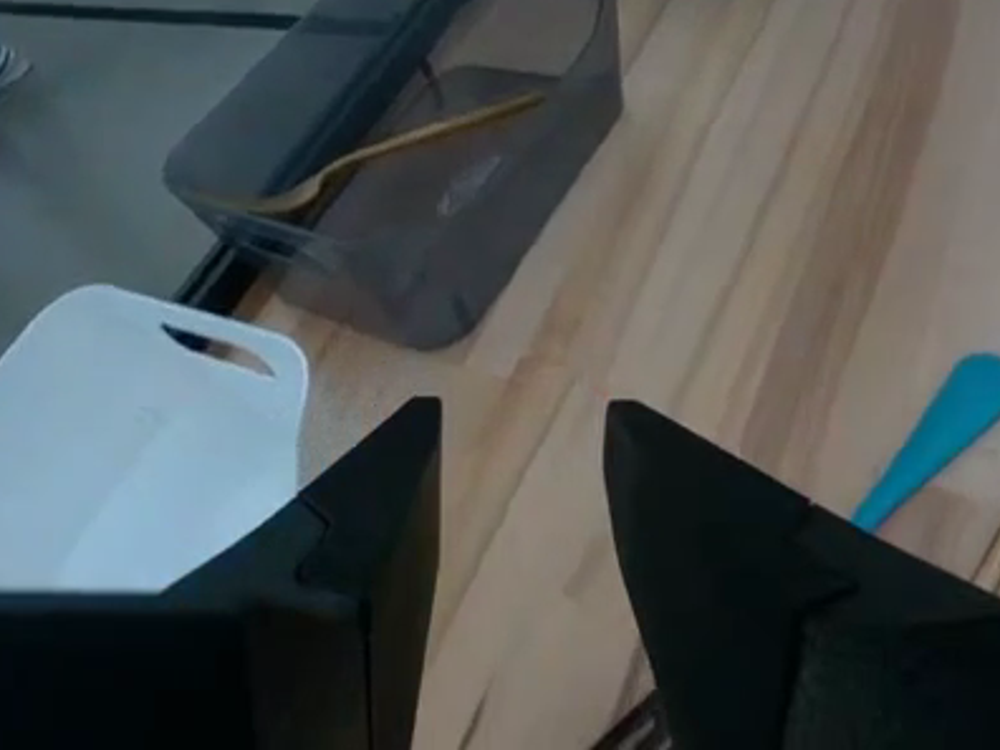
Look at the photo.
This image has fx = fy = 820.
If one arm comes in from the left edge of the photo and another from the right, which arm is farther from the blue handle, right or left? left
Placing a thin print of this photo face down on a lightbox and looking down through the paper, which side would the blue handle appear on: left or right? left
